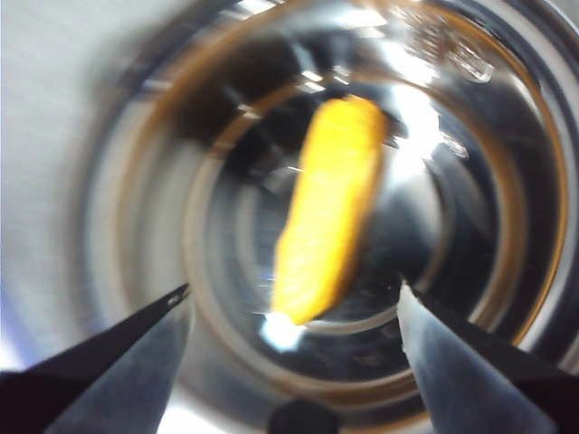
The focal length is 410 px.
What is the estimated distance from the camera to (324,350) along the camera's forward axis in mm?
244

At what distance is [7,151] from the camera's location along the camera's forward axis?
16.01 inches

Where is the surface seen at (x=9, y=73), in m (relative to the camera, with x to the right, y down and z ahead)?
(-0.308, -0.153, 0.437)

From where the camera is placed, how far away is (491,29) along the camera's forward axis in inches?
6.99

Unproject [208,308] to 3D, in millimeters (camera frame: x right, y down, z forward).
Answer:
(-56, 59, 258)

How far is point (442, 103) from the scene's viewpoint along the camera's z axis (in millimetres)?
239

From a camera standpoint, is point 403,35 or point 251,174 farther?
point 251,174

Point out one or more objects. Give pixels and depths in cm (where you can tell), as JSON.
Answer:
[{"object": "steamer", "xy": [137, 181]}, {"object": "yellow corn", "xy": [327, 211], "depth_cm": 20.7}]

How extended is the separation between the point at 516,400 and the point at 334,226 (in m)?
0.13

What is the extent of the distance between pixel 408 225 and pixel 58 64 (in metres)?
0.39

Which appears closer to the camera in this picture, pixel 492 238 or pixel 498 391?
pixel 498 391

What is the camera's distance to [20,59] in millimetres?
438

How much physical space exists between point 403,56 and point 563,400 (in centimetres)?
21.1

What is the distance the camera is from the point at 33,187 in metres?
0.39

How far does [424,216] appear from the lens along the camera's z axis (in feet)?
0.83

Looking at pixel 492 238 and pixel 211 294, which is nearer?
pixel 492 238

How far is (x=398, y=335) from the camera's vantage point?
23.9 centimetres

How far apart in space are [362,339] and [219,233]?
0.367ft
